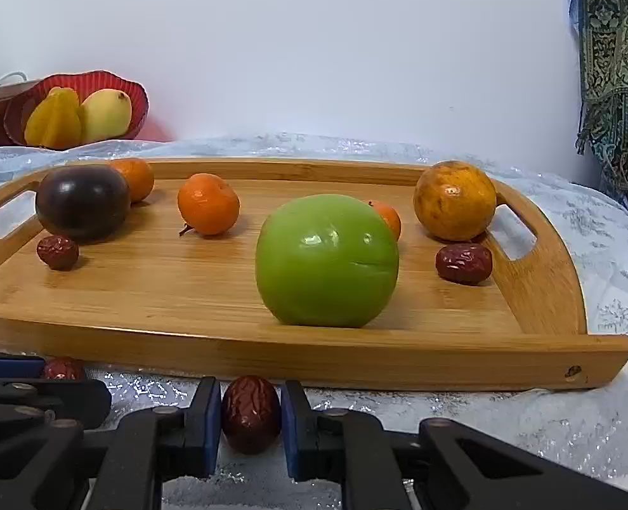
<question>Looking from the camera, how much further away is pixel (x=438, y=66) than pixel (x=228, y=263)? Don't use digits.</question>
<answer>Forty-two centimetres.</answer>
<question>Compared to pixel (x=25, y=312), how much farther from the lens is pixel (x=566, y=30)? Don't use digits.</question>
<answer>Forty-six centimetres.</answer>
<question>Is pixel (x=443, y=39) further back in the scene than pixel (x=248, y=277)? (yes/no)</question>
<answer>Yes.</answer>
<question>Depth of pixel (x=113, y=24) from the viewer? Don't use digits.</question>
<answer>Sixty-seven centimetres.</answer>
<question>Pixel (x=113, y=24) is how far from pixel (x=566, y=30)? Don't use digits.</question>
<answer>Seventy-four centimetres.</answer>
